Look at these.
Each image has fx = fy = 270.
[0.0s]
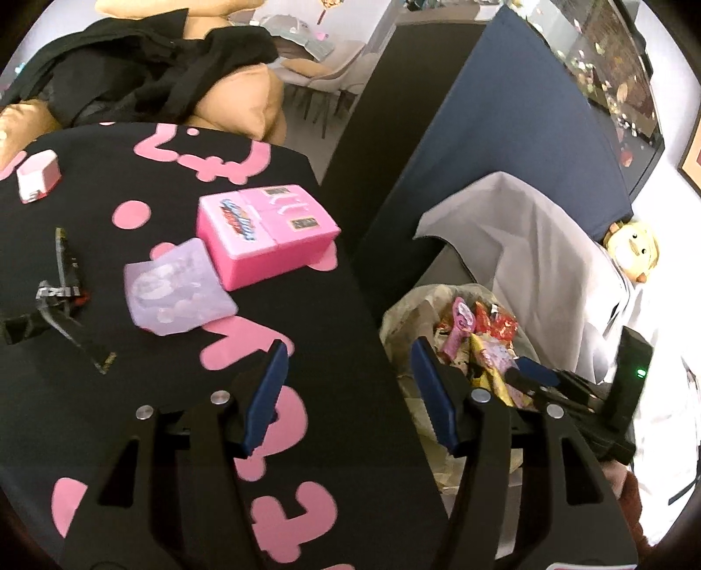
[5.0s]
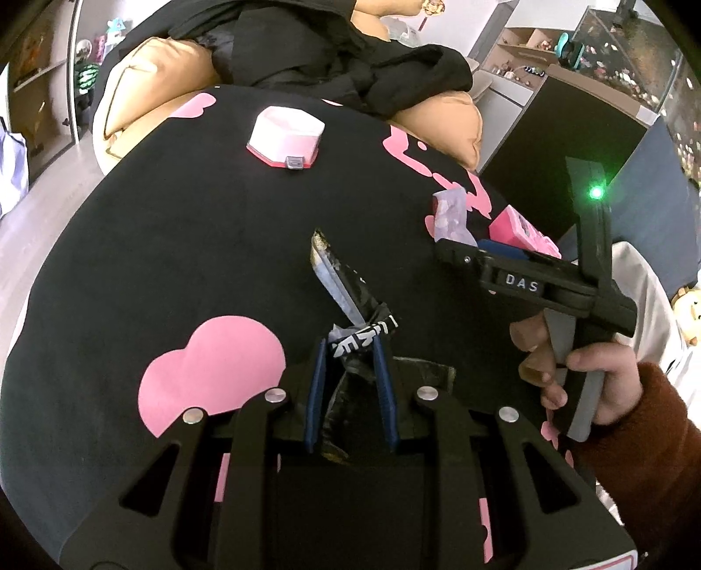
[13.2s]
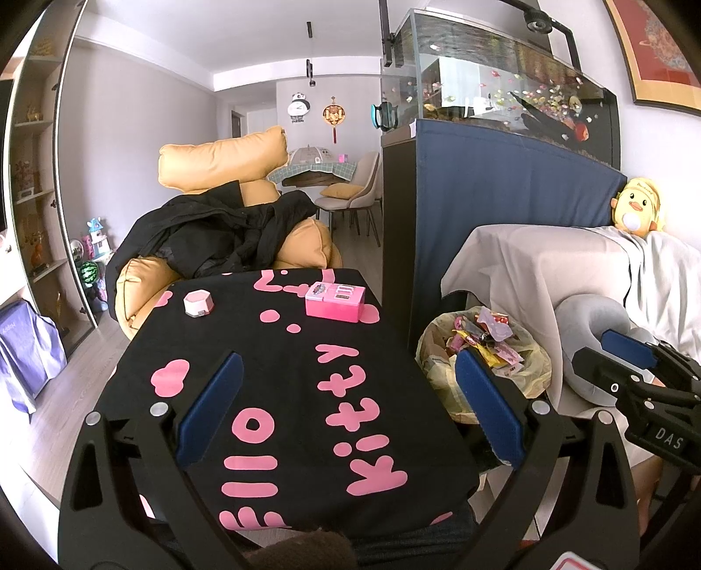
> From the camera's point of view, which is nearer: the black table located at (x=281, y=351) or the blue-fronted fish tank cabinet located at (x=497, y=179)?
black table
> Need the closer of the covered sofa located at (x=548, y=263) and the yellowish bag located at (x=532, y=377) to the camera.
yellowish bag
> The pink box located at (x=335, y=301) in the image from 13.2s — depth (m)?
0.506
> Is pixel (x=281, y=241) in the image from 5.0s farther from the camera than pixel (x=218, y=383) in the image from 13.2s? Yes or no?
yes
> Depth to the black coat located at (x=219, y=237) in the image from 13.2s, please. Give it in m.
0.782
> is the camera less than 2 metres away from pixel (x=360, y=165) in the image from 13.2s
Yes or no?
no
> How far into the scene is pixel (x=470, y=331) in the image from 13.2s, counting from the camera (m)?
0.439
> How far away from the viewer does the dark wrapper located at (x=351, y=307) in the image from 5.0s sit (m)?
0.140
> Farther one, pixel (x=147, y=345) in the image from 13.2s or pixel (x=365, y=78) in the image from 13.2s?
pixel (x=365, y=78) in the image from 13.2s
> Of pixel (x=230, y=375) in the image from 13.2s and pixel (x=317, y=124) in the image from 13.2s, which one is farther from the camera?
pixel (x=317, y=124) in the image from 13.2s
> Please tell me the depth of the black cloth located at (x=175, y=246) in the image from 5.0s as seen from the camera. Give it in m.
0.131
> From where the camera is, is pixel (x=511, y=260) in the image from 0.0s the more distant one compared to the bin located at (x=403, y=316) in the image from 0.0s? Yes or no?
yes
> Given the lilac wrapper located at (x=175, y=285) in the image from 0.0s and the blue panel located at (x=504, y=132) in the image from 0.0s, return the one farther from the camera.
blue panel
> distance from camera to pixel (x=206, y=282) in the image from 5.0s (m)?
0.129
